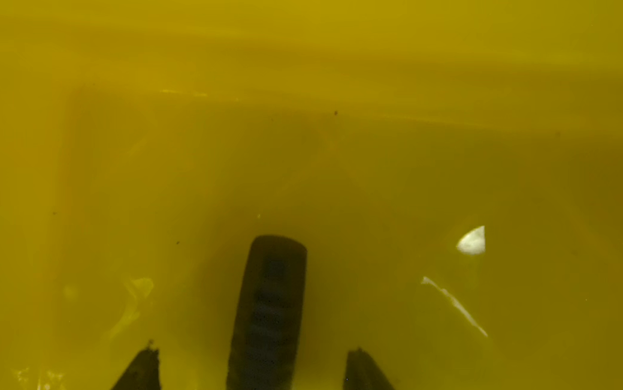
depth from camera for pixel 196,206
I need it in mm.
114 millimetres

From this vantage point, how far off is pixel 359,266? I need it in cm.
11.7 centimetres

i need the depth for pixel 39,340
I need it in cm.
11.7 centimetres

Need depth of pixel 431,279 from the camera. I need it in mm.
117 millimetres

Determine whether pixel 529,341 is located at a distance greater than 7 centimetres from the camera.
yes

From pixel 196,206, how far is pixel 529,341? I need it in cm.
9.4 centimetres

